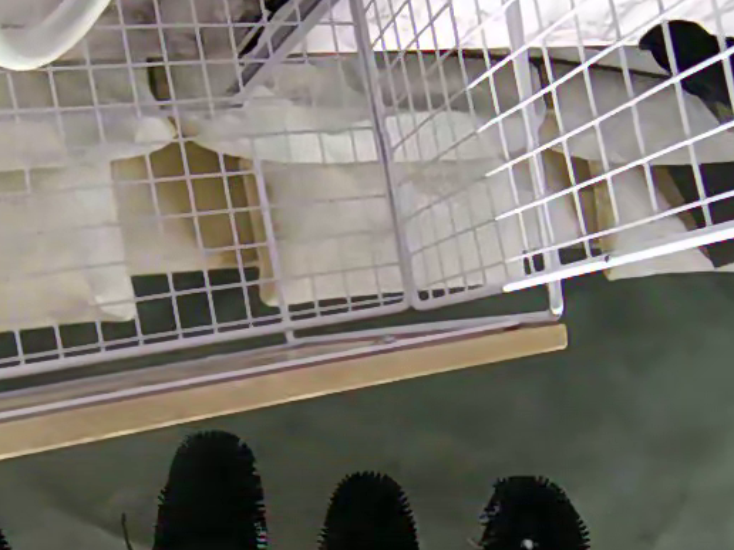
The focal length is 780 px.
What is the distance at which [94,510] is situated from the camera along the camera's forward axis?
0.66 meters

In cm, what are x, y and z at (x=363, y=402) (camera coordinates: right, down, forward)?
(-0.4, 12.9, 76.8)

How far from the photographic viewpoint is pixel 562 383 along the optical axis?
87.3cm

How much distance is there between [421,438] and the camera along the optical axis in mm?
781

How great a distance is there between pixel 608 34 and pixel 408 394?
0.39 metres

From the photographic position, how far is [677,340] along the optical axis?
0.97 meters

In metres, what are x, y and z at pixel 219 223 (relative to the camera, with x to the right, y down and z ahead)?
(-0.143, -0.047, 0.762)

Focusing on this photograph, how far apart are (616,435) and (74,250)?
61.9 cm

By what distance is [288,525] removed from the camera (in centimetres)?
70.9

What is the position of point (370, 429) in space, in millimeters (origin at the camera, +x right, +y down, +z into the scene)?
(3, 155, 763)

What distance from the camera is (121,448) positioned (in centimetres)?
67.5

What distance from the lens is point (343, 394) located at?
2.500 ft

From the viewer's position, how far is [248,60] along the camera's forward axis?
0.46 m

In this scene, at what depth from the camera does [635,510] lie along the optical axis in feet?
2.88
